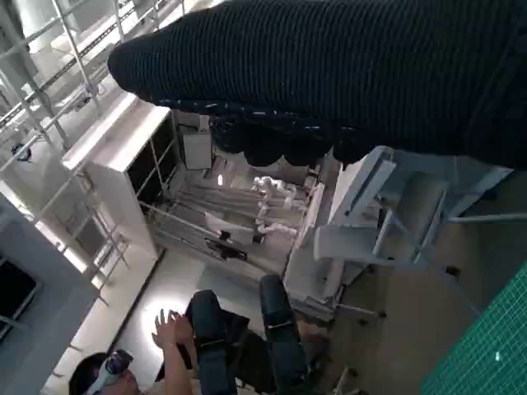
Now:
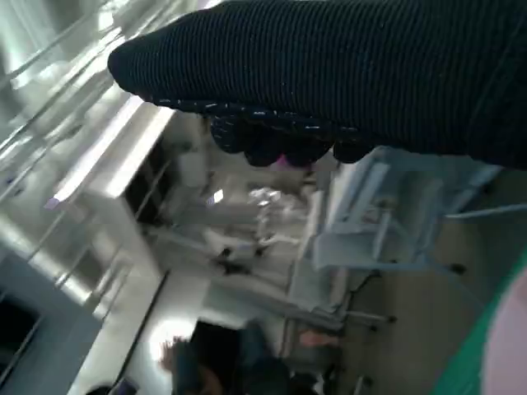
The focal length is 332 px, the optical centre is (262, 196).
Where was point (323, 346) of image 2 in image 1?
[312, 335]
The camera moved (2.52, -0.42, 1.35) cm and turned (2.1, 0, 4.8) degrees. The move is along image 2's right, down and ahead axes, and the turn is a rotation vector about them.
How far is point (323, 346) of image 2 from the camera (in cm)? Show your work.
In image 1: (312, 335)
Lens distortion: small
With the camera's turn undone = (312, 335) rotated by (-2.1, 0, -4.8) degrees = (325, 345)
Shift in x = 325 - 323 = 2 px, too small to triangulate
Depth ≈ 407.2 cm
